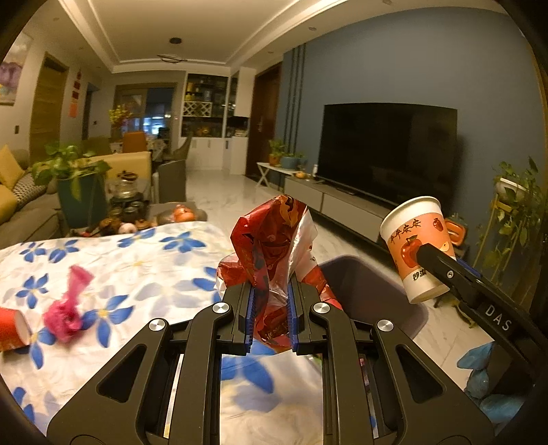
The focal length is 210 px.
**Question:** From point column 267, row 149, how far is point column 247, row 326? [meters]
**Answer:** About 3.691 meters.

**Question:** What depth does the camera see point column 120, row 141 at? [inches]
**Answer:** About 92.3 inches.

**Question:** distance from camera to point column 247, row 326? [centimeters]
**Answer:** About 7.1 centimeters.

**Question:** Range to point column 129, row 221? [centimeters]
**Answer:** About 67.5 centimeters.

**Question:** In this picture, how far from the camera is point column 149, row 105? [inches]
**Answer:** About 137.1 inches.

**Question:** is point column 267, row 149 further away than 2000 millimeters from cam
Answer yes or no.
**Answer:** Yes.

